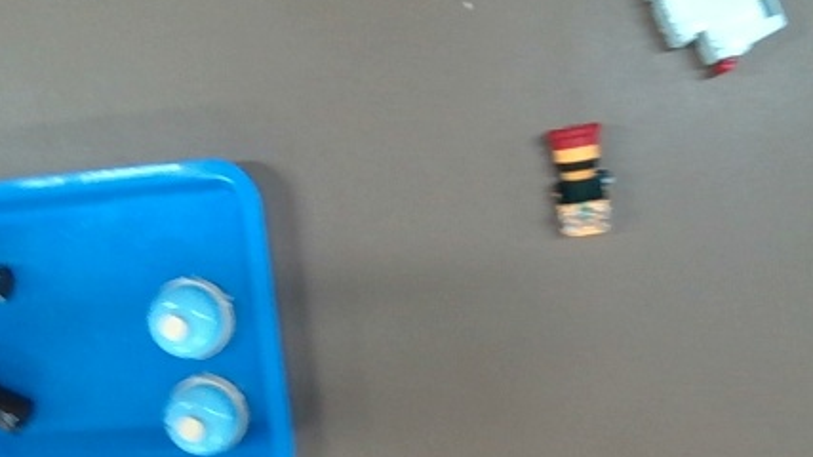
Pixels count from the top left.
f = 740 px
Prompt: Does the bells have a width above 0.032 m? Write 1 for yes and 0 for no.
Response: 1

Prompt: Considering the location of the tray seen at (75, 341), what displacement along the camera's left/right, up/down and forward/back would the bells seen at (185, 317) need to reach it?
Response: 0.113 m left, then 0.020 m down, then 0.060 m forward.

